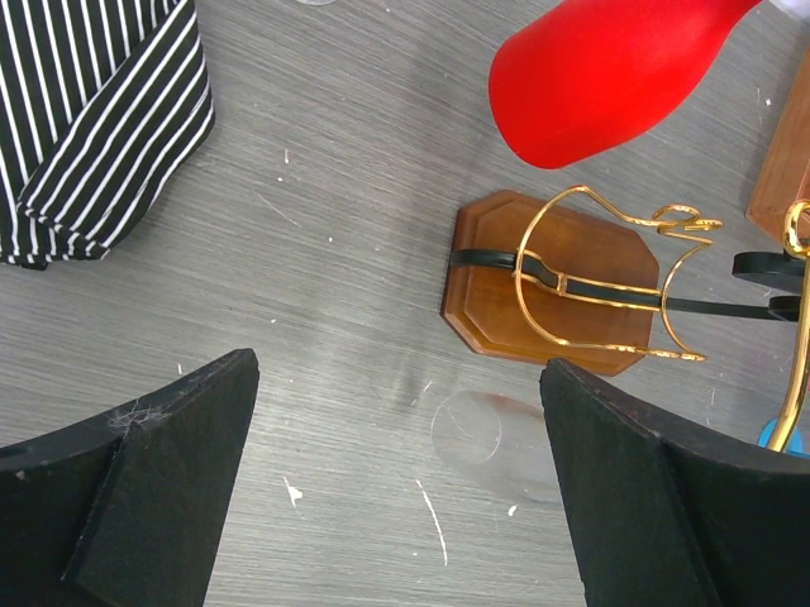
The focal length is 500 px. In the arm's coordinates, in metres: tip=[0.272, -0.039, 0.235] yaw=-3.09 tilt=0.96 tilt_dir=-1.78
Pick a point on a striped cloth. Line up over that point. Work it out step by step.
Striped cloth: at (108, 106)
Spot straight below the gripper: (292, 338)
Error right in the image: about -0.117 m
Error up in the image: about 0.138 m
Image right, in the arm's axes = (cos(yaw), sin(yaw)) = (cos(-3.09), sin(-3.09)) = (-0.999, -0.052)
Image up, in the arm's axes = (-sin(yaw), cos(yaw)) = (0.052, -0.999)
Move = error right * image right + error up * image up = -0.117 * (-0.999, -0.052) + 0.138 * (0.052, -0.999) = (0.124, -0.132) m
Goal = tip + move = (0.272, -0.039) + (0.124, -0.132) = (0.396, -0.171) m
Distance to move = sqrt(0.124^2 + (-0.132)^2) = 0.181 m
Lined up before the move (within 0.02 m)? 0.181 >= 0.02, so no
